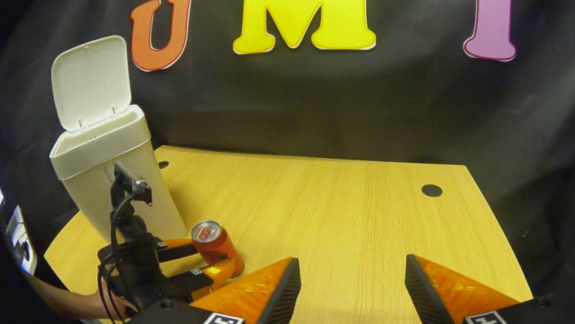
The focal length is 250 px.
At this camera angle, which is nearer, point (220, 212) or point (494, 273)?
point (494, 273)

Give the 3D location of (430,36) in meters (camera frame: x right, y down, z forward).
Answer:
(0.303, -0.329, 0.421)

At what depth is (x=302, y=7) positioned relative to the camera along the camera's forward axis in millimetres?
480

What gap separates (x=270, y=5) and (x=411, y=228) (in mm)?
674

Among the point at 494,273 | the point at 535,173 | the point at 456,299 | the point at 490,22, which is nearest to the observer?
the point at 456,299

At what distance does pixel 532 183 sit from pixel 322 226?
2.324ft

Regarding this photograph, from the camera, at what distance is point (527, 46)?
0.322 meters

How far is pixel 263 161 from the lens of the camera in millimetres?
765

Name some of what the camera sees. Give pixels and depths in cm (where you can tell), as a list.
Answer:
- bin (109,167)
- can (215,244): 34.1 cm

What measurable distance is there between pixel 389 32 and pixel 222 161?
25.21 inches

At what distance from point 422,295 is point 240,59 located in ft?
2.173

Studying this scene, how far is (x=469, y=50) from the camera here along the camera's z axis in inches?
15.79

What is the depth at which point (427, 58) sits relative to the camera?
17.81 inches

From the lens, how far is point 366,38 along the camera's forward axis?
477 millimetres

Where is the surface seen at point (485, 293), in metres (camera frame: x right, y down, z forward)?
(0.085, 0.073, 0.071)

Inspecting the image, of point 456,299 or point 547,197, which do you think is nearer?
point 456,299

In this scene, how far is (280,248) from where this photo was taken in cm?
44.8

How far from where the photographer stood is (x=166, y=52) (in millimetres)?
643
